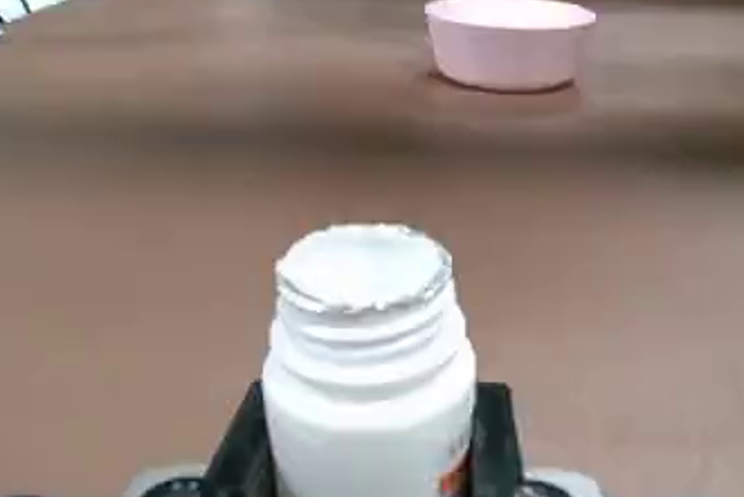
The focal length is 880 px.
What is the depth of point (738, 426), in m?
0.250
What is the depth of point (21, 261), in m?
0.332
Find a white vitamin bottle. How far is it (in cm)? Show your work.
Location: (372, 356)
Opposite edges: (268, 423), (470, 423)
Size in the image = 470 - 268 = 202 px
Physical size: about 3.0 cm
Depth = focal length * physical size / size in the image = 880 * 3.0 / 202 = 13.1 cm
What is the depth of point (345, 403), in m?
0.124
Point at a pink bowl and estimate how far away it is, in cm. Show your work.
Location: (497, 41)
Opposite edges: (432, 43), (583, 43)
Size in the image = 583 - 432 = 151 px
Physical size: about 10.2 cm
Depth = focal length * physical size / size in the image = 880 * 10.2 / 151 = 59.4 cm
